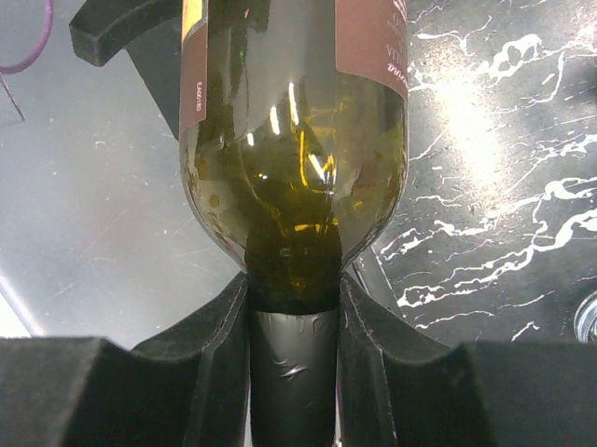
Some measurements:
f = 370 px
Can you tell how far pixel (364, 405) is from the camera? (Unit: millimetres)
79 millimetres
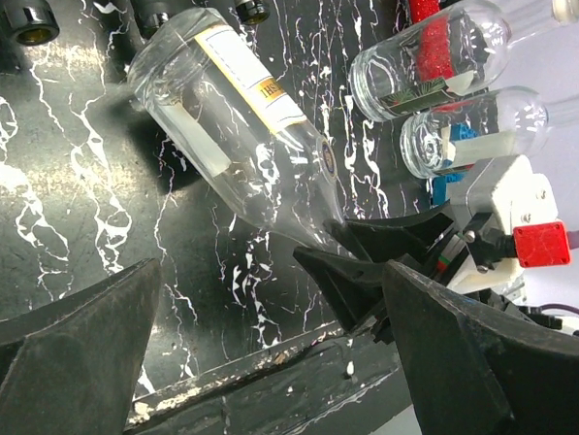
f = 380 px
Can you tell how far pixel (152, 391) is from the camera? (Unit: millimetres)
292 millimetres
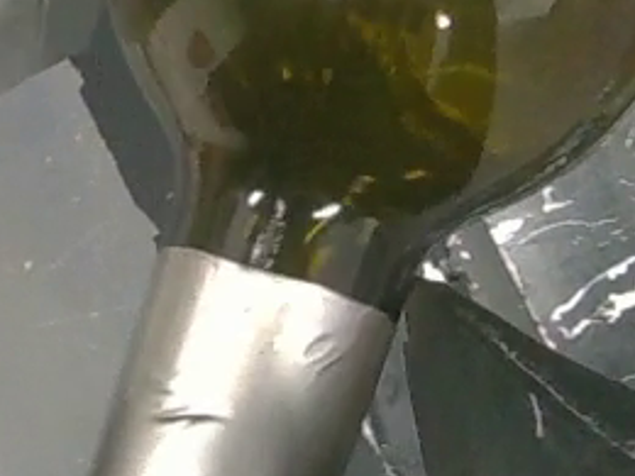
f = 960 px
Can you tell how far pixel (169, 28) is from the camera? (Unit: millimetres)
115 millimetres
